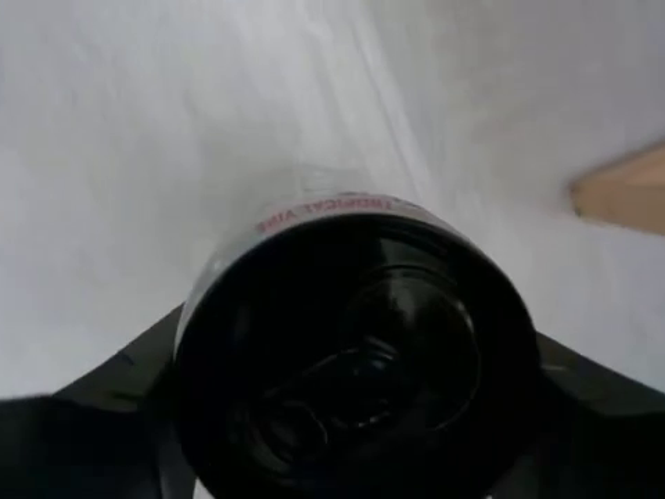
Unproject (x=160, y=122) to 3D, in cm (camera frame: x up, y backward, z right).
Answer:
(5.9, -20.0, -8.0)

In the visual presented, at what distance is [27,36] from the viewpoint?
0.607 ft

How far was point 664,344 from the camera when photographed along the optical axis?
0.857ft

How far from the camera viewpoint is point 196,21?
194mm

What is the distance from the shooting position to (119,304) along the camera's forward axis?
21.5 cm

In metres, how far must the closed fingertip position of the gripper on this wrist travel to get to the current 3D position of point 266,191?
0.118

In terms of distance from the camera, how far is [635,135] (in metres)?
0.234

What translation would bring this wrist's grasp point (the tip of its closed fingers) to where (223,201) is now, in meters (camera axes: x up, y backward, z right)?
(0.041, -0.102, -0.053)

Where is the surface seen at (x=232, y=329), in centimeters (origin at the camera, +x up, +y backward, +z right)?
(-1.2, -6.9, -1.6)

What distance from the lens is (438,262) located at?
0.071m

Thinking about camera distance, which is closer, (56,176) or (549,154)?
(56,176)

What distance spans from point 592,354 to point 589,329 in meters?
0.015

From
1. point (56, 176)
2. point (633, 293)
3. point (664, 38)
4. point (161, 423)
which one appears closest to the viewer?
point (161, 423)

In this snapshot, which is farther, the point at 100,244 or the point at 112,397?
the point at 100,244

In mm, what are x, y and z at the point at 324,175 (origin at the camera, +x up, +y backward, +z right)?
(36, -216, -4)

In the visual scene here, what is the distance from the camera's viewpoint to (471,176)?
8.91 inches

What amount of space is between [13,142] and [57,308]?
0.082 m

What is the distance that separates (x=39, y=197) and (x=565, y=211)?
0.849 ft

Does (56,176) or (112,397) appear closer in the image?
(112,397)

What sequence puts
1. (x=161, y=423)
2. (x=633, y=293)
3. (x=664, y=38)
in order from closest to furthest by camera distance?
(x=161, y=423), (x=664, y=38), (x=633, y=293)

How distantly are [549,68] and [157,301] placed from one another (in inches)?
8.67

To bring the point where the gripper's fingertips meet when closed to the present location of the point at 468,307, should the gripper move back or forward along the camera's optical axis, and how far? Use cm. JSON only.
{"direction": "back", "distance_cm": 3.7}

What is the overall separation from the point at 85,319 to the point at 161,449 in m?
0.184

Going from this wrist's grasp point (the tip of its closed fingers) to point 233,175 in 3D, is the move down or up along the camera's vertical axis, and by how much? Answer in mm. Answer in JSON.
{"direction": "up", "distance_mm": 54}

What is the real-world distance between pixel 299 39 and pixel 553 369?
17.9 cm

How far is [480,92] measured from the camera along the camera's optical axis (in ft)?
0.717

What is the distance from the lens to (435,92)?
0.707 ft
